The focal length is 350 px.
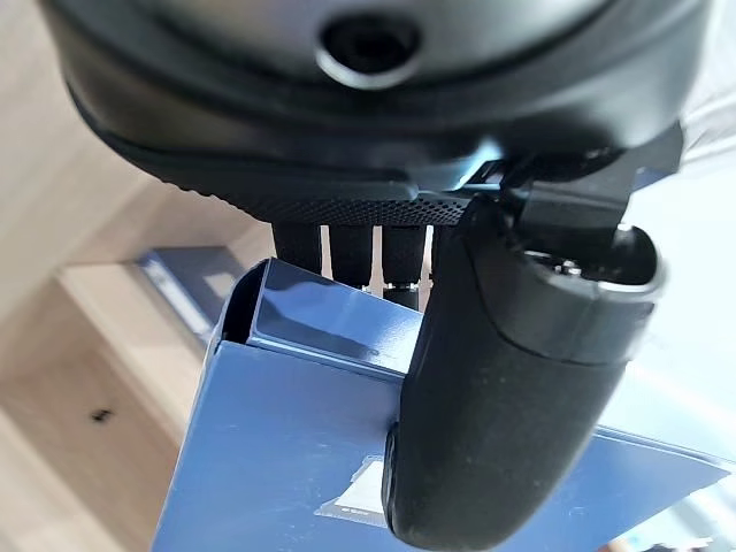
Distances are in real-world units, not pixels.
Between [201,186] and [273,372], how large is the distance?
46 mm

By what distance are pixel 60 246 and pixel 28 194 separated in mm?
85

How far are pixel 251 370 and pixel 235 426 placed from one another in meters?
0.025

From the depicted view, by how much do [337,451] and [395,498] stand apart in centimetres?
3.2

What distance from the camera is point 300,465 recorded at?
0.381 ft

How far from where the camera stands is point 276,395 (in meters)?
0.094

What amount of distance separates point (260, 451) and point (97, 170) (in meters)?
0.372

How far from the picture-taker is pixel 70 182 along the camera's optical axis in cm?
33.2

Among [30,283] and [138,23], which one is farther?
[30,283]

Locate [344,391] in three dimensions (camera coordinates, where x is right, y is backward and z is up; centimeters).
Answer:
(-1.1, -9.5, -2.8)

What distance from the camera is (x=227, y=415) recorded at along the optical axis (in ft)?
0.321

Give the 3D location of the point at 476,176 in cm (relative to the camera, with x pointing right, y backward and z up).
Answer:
(1.7, -6.4, 2.1)

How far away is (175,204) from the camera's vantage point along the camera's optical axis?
1.477ft

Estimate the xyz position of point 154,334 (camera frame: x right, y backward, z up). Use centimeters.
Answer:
(-29.9, -45.5, -5.7)

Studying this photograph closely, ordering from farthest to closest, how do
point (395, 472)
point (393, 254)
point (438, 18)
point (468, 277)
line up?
point (393, 254) → point (395, 472) → point (468, 277) → point (438, 18)

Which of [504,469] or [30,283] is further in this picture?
[30,283]

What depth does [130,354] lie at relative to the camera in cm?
41.4

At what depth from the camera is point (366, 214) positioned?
10.5cm

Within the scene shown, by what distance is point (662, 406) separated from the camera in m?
0.169

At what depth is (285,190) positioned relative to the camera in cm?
6.6

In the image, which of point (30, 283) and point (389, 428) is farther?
point (30, 283)

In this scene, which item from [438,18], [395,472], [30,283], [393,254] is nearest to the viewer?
[438,18]

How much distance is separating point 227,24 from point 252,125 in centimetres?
1.3
